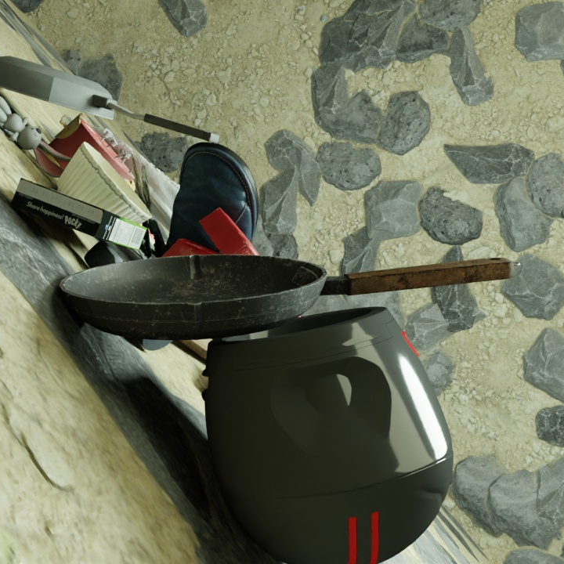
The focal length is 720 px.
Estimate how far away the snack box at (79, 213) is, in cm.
68.2
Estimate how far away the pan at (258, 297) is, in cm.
56.1
